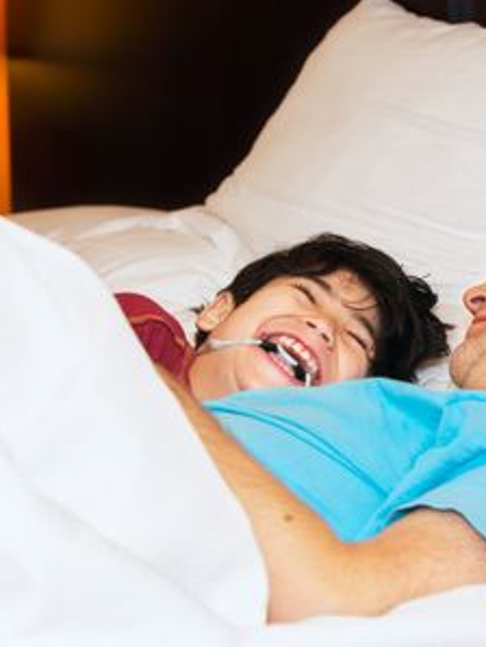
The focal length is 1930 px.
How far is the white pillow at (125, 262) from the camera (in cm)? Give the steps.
Endpoints: (13, 215), (194, 339)
Actual size ≈ 26.3 cm
Apparent size = sqrt((194 - 13)^2 + (339 - 215)^2) = 219 px
Distance from the camera = focal length * actual size / apparent size = 1930 * 26.3 / 219 = 231.8 cm
